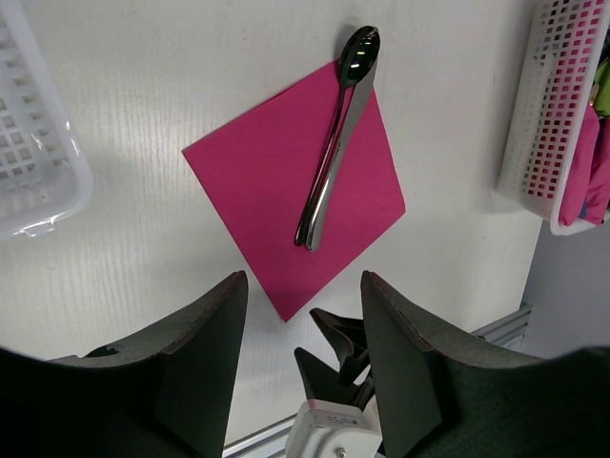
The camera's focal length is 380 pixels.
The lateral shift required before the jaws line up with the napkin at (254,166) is 4.3 centimeters to the left.
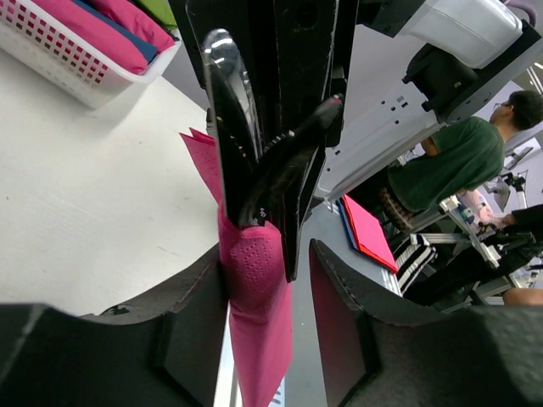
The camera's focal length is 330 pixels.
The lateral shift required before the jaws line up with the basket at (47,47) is 27.5 centimeters to the left.
